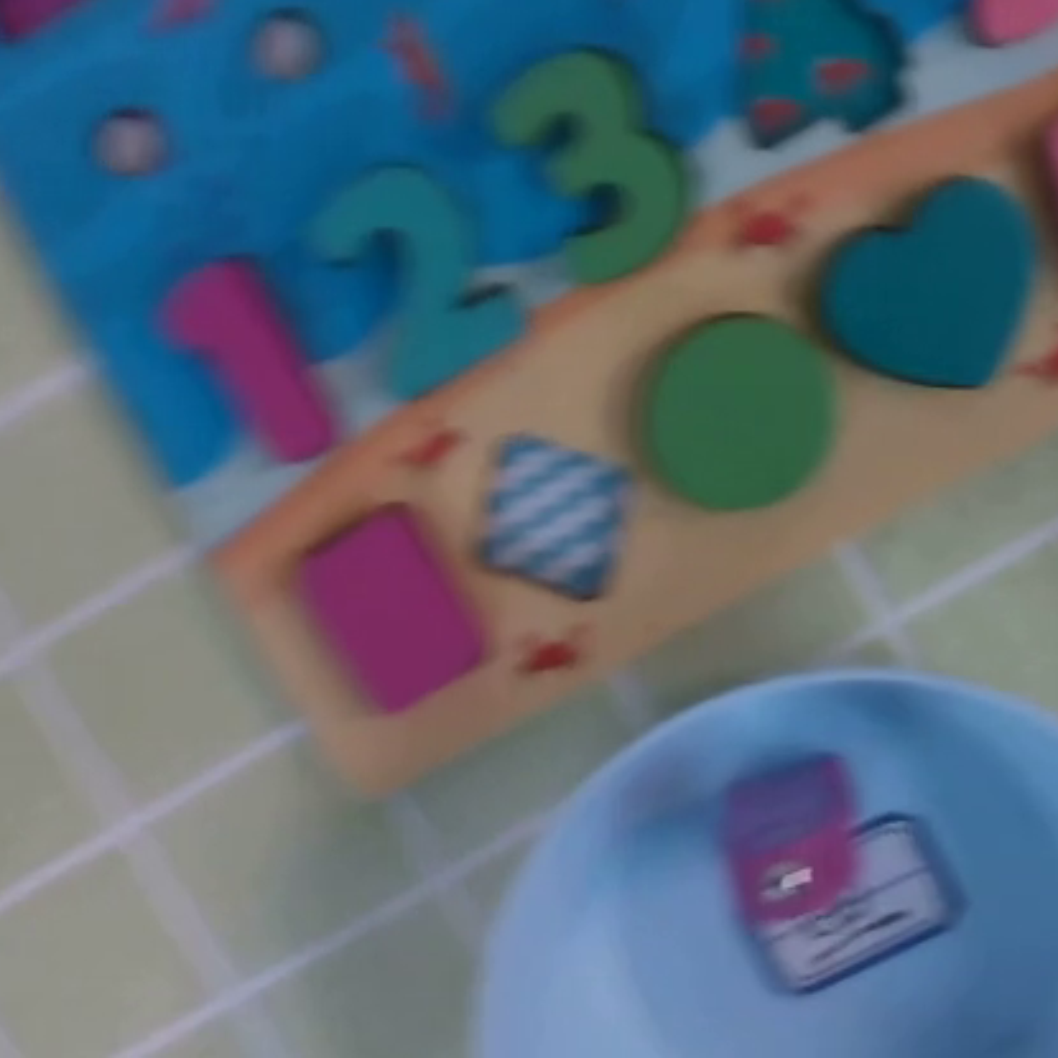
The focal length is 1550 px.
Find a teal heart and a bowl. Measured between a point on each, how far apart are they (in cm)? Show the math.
Teal heart: at (924, 299), depth ≈ 26.5 cm
Bowl: at (970, 944), depth ≈ 28.3 cm
Offset in the image plane ≈ 11.6 cm
Depth offset = 28.3 - 26.5 = 1.8 cm
Distance = √(offset in the image plane² + depth offset²) = √(11.6² + 1.8²) = 11.7 cm
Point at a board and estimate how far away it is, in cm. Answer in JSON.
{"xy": [506, 103], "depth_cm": 26.9}
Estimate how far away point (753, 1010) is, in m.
0.29
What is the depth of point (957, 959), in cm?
28.4
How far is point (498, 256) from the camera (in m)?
0.28
